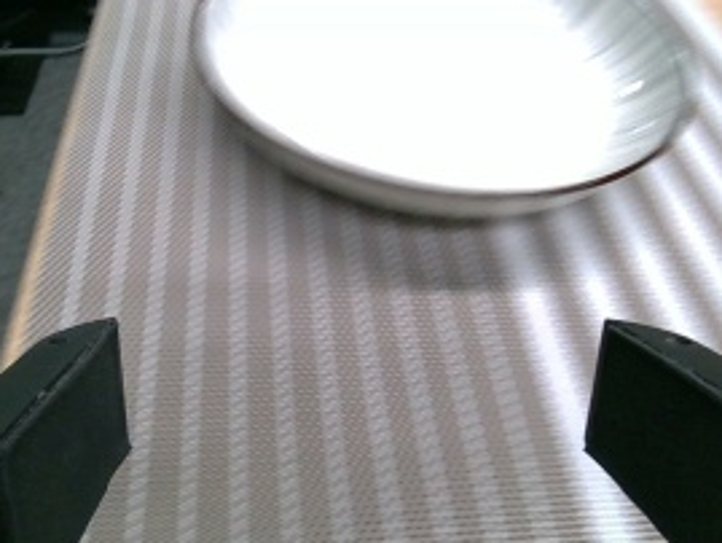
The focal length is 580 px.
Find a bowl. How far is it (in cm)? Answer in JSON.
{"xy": [454, 106], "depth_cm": 23.6}
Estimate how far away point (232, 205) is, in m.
0.20
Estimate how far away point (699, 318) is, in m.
0.18
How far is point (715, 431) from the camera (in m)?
0.07
